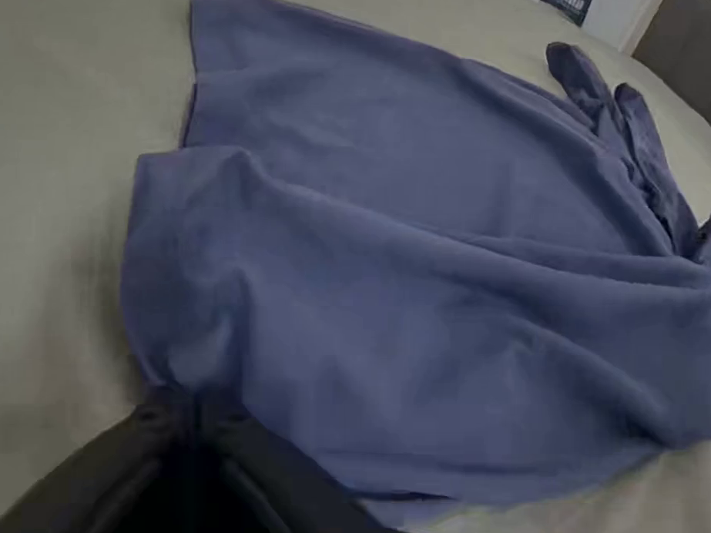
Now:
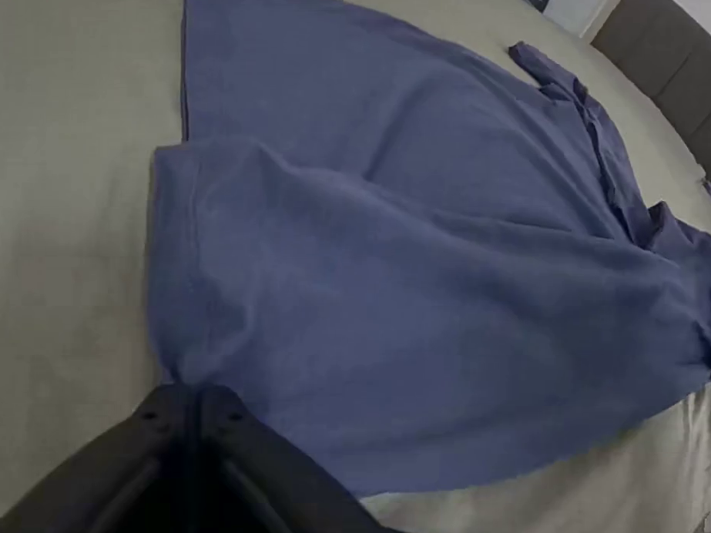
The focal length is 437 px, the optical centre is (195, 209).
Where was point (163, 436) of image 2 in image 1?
on the gripper
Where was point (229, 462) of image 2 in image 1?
on the gripper
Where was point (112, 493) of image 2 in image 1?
on the gripper
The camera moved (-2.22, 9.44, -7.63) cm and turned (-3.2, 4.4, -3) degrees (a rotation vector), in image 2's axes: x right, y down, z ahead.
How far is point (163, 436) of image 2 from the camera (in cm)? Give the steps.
In image 1: it moves with the camera, so can't triangulate
Depth: about 8.3 cm
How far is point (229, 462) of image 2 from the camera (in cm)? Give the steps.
In image 1: it moves with the camera, so can't triangulate
Depth: about 7.6 cm
